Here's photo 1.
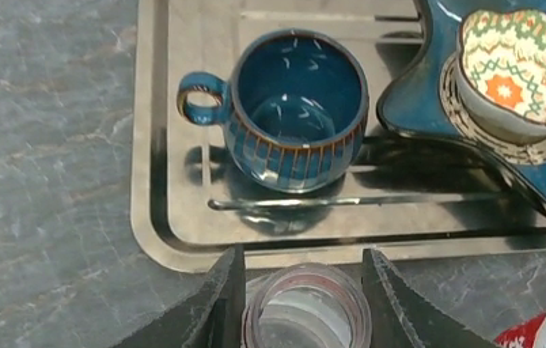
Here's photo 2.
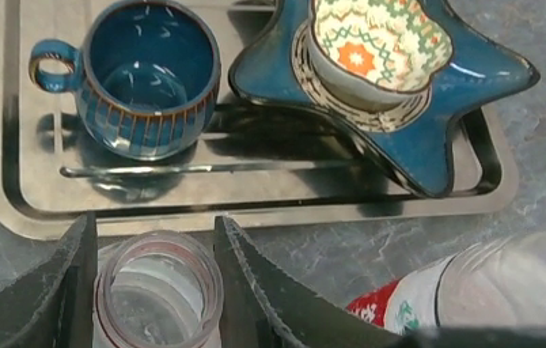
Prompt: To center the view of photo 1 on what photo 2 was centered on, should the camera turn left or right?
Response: Right

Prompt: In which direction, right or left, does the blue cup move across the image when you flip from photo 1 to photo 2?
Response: Left

